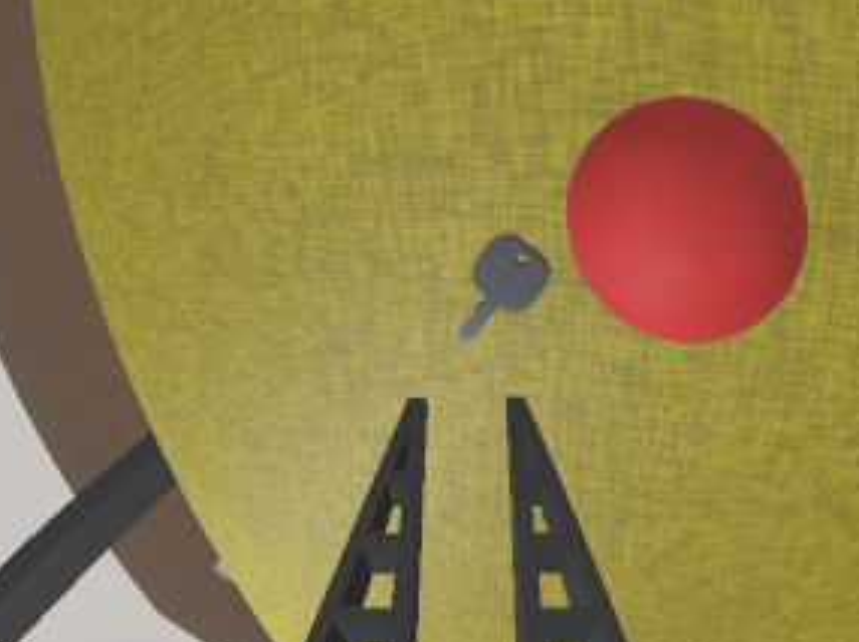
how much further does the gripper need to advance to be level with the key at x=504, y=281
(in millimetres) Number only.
47
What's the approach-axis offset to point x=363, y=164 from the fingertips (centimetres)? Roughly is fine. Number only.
8
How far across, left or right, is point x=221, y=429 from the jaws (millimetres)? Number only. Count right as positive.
-140
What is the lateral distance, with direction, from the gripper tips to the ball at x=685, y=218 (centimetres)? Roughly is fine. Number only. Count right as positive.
4
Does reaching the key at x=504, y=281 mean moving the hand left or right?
right
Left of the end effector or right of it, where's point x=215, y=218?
left
